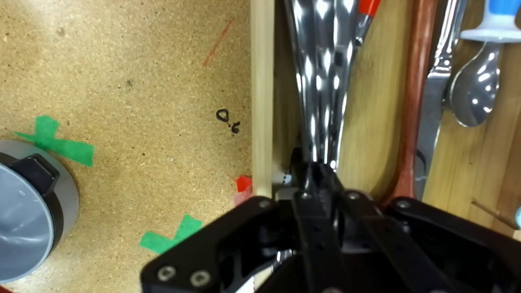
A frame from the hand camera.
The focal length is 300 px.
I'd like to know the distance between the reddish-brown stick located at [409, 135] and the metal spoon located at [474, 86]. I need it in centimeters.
4.0cm.
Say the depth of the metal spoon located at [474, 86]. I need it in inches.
6.2in.
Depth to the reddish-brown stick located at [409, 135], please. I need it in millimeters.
169mm.
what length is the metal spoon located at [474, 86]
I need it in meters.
0.044m.
